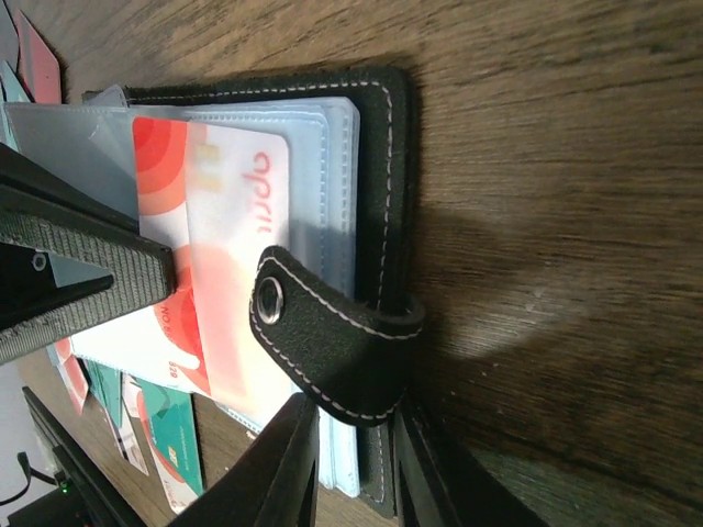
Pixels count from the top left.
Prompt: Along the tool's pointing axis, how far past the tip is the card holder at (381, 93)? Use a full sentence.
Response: The gripper's remaining advance to be level with the card holder at (381, 93) is 0.9 centimetres.

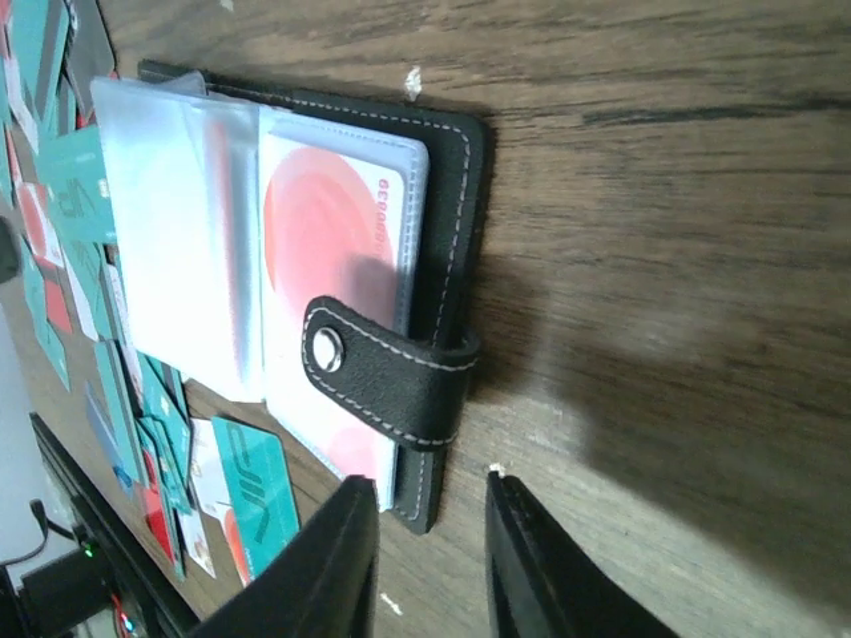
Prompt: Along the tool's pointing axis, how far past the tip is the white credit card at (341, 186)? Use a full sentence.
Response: The gripper's remaining advance to be level with the white credit card at (341, 186) is 4.6 centimetres.

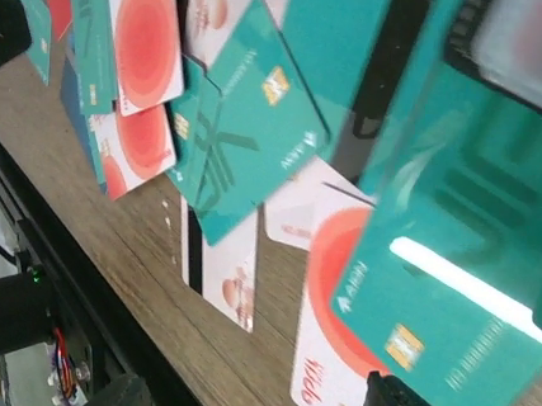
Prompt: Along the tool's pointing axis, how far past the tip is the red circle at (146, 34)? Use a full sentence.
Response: The gripper's remaining advance to be level with the red circle at (146, 34) is 14.8 centimetres.

